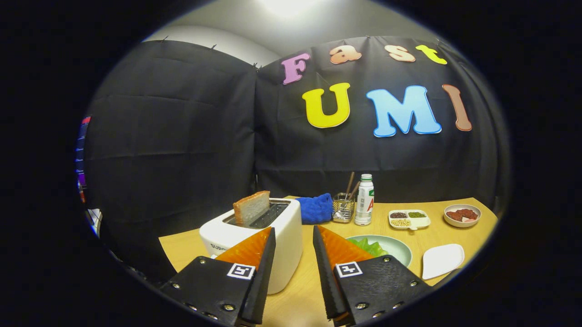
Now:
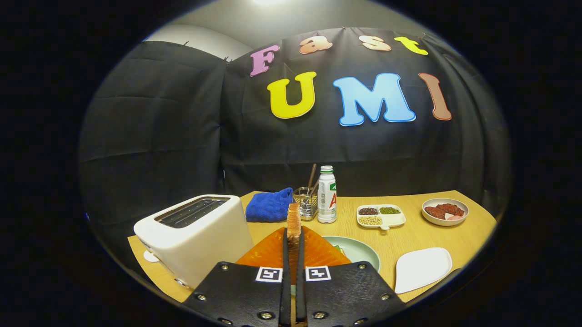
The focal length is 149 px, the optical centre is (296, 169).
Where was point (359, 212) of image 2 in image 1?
[391, 216]
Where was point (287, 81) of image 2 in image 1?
[322, 91]
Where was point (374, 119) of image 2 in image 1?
[405, 131]
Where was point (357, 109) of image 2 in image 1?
[389, 121]
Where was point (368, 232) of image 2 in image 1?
[399, 232]
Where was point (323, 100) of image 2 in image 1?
[357, 111]
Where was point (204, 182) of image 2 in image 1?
[239, 185]
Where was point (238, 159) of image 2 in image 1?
[273, 164]
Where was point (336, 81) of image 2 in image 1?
[369, 93]
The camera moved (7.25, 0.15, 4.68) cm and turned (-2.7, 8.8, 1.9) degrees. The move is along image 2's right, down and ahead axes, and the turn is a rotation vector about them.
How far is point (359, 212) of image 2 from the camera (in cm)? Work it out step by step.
In image 1: (391, 216)
Lens distortion: too large to triangulate
Estimated depth ≈ 48.1 cm
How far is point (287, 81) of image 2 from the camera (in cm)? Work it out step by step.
In image 1: (322, 91)
Lens distortion: too large to triangulate
Estimated depth ≈ 73.5 cm
